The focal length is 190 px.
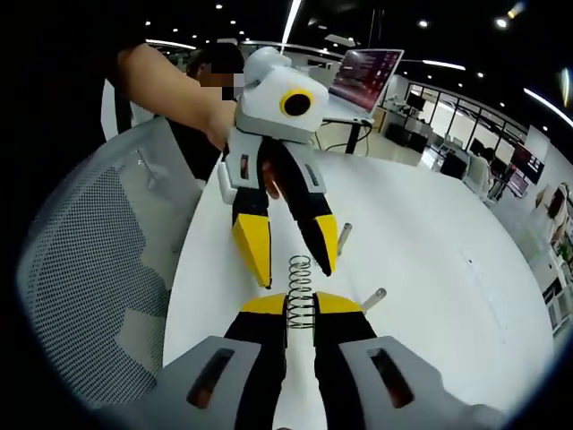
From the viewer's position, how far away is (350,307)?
0.274 ft

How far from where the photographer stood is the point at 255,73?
13.1 centimetres

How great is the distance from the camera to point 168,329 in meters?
0.147

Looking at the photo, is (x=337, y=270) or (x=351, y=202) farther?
(x=351, y=202)

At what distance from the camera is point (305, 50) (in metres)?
4.138

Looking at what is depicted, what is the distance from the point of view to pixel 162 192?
9.64 inches

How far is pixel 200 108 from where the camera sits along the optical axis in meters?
0.200

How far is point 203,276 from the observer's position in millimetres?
214

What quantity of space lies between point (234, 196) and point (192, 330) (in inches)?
6.30

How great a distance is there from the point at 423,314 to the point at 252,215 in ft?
0.922

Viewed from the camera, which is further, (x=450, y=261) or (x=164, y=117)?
(x=450, y=261)

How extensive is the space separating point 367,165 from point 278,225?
426mm

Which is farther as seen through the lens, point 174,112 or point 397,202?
point 397,202

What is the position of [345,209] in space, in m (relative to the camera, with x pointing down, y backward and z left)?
(-0.002, -0.376, -0.102)

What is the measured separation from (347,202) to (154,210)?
36.5cm

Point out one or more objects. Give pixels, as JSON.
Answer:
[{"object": "thin coil spring", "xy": [299, 291]}, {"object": "mesh chair", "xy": [98, 261]}]

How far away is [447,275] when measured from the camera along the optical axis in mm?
264

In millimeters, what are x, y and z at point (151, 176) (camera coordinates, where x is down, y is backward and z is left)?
(-52, -225, 217)
